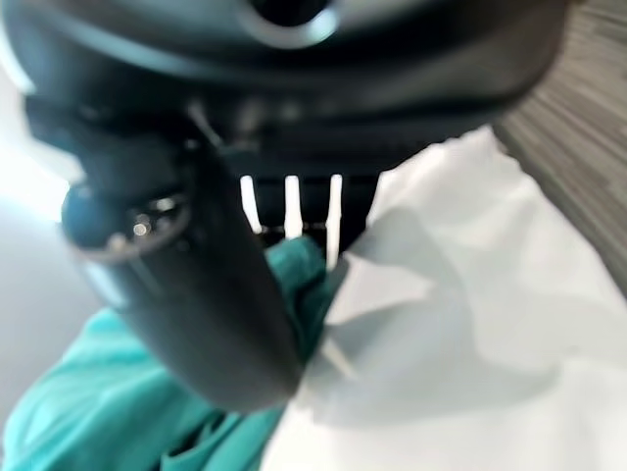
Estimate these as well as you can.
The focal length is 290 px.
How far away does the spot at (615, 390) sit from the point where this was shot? around 10.0 cm
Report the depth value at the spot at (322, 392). around 10.6 cm
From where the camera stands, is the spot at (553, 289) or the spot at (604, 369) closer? the spot at (604, 369)
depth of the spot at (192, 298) around 6.1 cm
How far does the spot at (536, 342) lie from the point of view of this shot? around 10.9 cm
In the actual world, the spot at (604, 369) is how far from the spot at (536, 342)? around 2.5 cm
